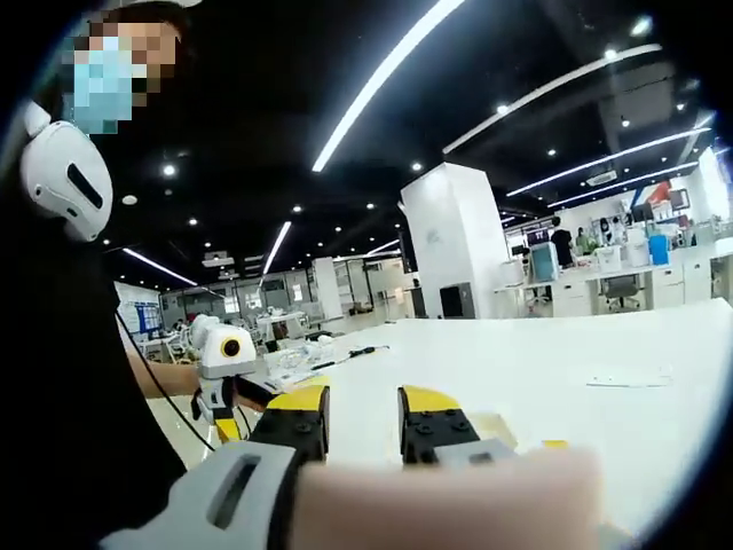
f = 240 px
- Estimate the true distance between pixel (160, 224) and pixel (275, 199).
- 2.22 metres.
- Which one's nearer, pixel (275, 199) or pixel (502, 128)?
- Pixel (502, 128).
- Looking at this photo, would you say pixel (251, 300) is nearer to the camera than pixel (443, 276)? (yes/no)
- No.
- Distance of pixel (368, 346) from camera < 0.66 metres? (yes/no)
- No.
- is pixel (554, 174) closer than 1.7 metres to the camera
(yes/no)
- No.
